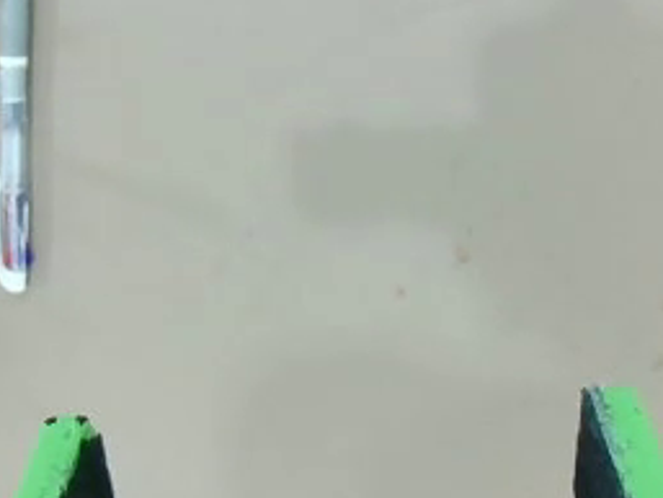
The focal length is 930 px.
Report the depth value at the spot at pixel [349, 481]. Report lengths in inches. A rough figure will do. Reply in plain English.

Depth: 14 in.

Range to the spot at pixel [362, 339] in inches? A rough figure will do. Reply in plain English.

Close to 14 in.

Depth of the spot at pixel [267, 365] from the viewer in inches? A rough figure will do. Reply in plain English.

Maybe 14 in.

